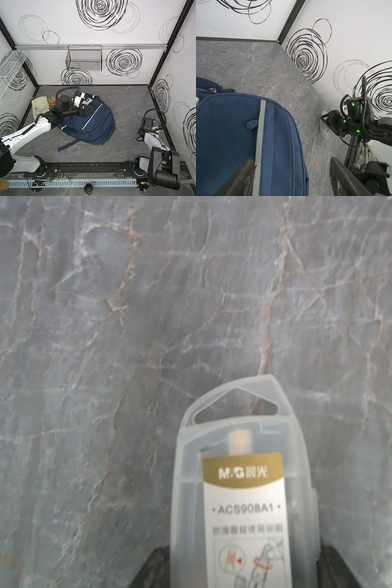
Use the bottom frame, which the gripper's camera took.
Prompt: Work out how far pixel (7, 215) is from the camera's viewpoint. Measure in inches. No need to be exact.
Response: Maybe 6 inches.

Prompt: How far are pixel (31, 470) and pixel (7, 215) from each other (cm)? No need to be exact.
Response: I'd say 12 centimetres.

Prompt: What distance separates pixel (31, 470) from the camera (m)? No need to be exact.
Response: The camera is 0.14 metres from pixel (31, 470).

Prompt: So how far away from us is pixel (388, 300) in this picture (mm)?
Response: Estimated at 94 millimetres.

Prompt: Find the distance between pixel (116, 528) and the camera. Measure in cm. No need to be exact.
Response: Depth: 12 centimetres.

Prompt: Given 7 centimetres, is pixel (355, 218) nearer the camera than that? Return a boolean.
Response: False

